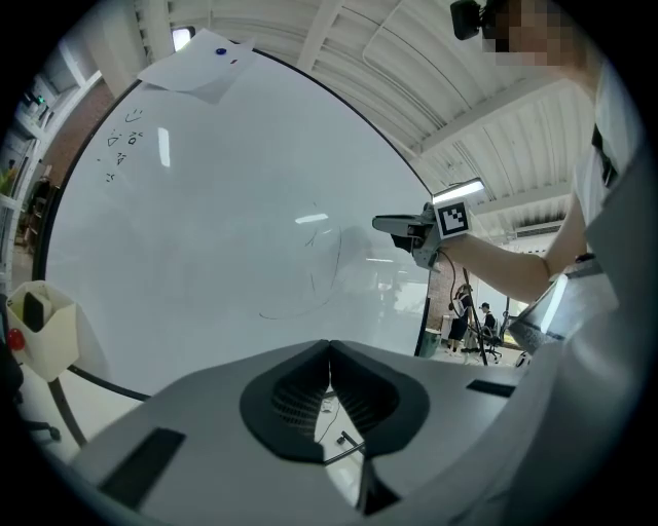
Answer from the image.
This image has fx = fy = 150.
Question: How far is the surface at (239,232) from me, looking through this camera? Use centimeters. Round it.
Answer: 25 cm

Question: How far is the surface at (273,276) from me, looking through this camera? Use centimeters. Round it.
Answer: 29 cm

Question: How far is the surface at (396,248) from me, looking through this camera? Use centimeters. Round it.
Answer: 53 cm

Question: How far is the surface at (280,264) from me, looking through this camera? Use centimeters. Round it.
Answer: 29 cm

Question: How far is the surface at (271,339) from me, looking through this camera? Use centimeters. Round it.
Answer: 28 cm

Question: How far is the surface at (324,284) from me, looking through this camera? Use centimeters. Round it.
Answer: 36 cm

